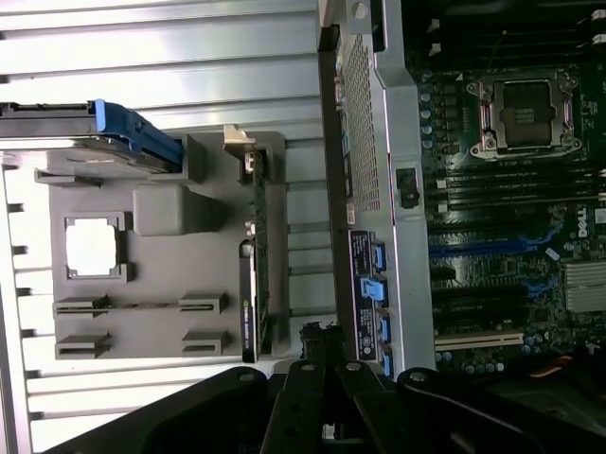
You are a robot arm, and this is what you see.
Measured from the camera, pixel (x=171, y=149) is 285 millimeters away.
Measured from the camera, the farther of pixel (x=428, y=330) and pixel (x=197, y=185) is pixel (x=197, y=185).
Pixel (x=17, y=23) is at a depth of 345 millimeters.
The camera sees pixel (x=501, y=253) at a depth of 334 millimeters.
The camera sees pixel (x=18, y=217) at a depth of 347 millimeters.
